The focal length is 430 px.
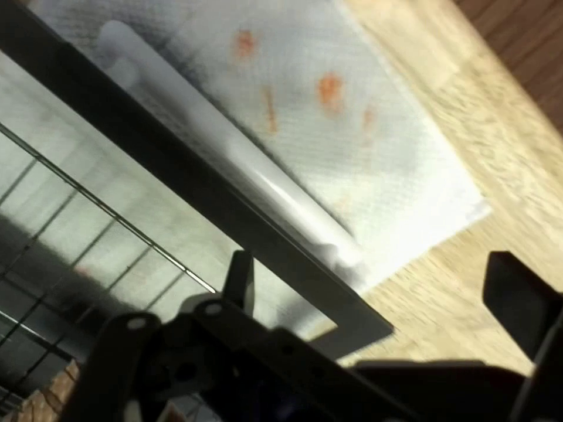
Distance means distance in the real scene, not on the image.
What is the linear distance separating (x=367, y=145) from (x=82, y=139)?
0.179 meters

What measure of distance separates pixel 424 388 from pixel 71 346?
0.989 ft

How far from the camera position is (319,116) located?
0.261m

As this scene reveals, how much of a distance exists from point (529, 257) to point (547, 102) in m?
0.910

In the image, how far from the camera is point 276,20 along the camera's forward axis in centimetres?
23.9

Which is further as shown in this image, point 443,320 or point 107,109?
point 443,320

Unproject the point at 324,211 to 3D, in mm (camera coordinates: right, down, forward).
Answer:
(27, 0, 273)

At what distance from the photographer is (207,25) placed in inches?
9.48

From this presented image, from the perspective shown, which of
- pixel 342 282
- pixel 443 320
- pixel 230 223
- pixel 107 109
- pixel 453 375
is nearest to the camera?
pixel 453 375

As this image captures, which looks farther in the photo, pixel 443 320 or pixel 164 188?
pixel 443 320

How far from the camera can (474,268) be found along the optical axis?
12.11 inches

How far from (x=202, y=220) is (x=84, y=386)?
0.211m

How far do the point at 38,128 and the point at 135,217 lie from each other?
0.261 ft

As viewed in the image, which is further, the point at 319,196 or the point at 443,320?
the point at 443,320

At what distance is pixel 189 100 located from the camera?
234 mm

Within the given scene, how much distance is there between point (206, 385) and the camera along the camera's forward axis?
116mm

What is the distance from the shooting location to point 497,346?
34.1 centimetres

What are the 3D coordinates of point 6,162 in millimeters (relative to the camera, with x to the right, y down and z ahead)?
(-177, -32, 281)

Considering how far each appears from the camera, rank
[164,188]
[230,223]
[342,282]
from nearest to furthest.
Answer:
[230,223]
[342,282]
[164,188]

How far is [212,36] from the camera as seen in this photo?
243mm

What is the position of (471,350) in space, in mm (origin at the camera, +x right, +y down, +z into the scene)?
(154, 113, 345)

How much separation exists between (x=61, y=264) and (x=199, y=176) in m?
0.159

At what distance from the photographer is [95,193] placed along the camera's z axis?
0.290 m
